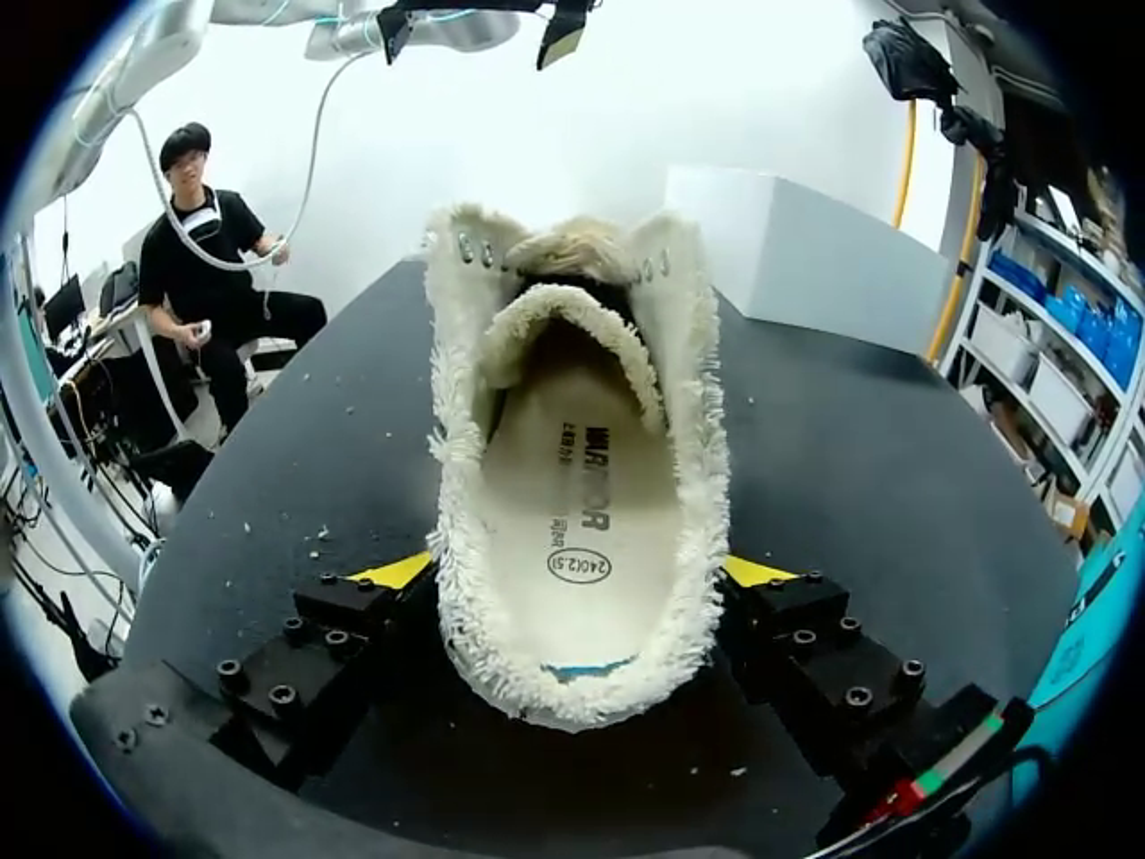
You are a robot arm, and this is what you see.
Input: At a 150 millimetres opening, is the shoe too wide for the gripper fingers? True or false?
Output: False
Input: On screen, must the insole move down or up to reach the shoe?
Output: Up
